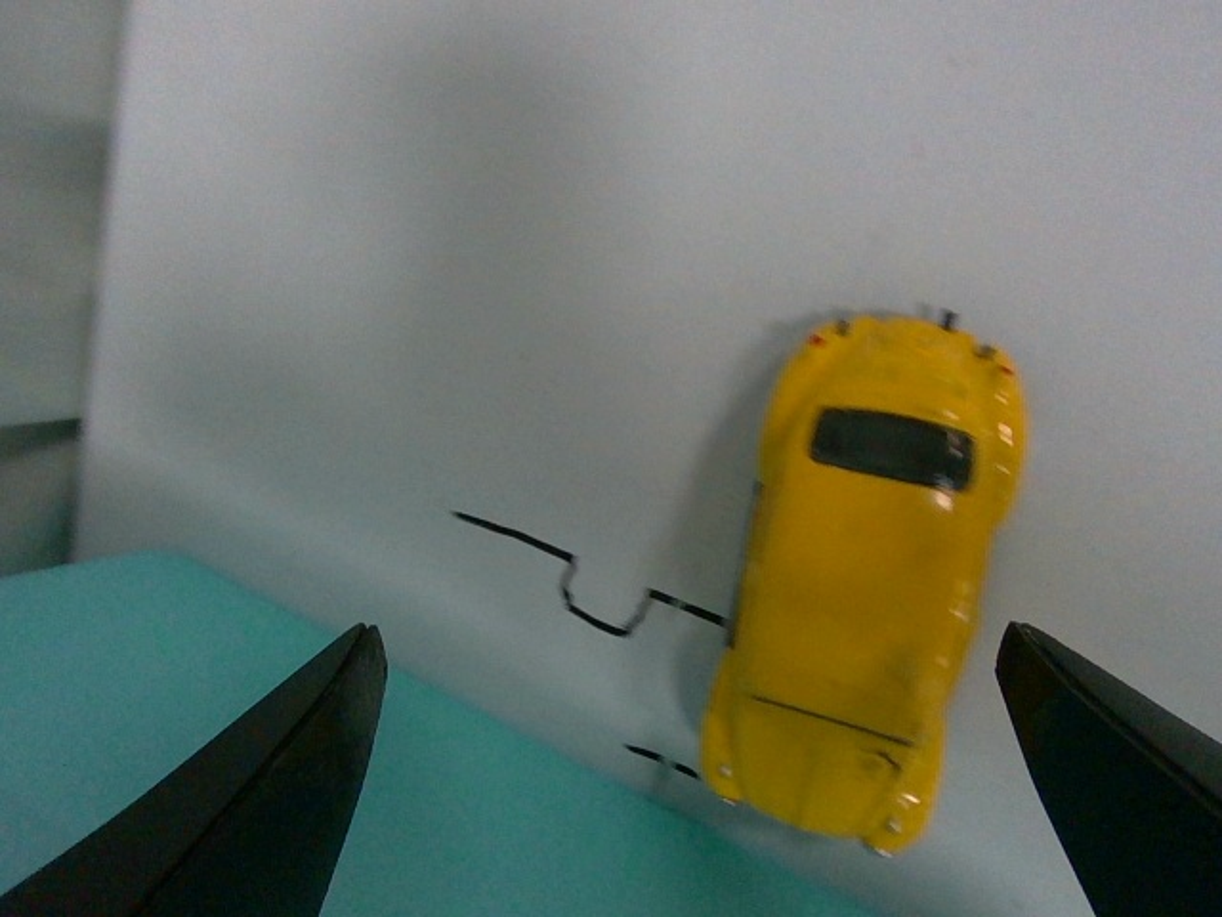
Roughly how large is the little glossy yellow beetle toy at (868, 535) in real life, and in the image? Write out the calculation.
Actual size ≈ 10.3 cm
Endpoints: (793, 823), (925, 321)
Apparent size = √((925 - 793)² + (823 - 321)²) = 519 px
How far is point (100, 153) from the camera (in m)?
0.214
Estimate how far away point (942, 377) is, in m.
0.133
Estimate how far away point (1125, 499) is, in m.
0.150
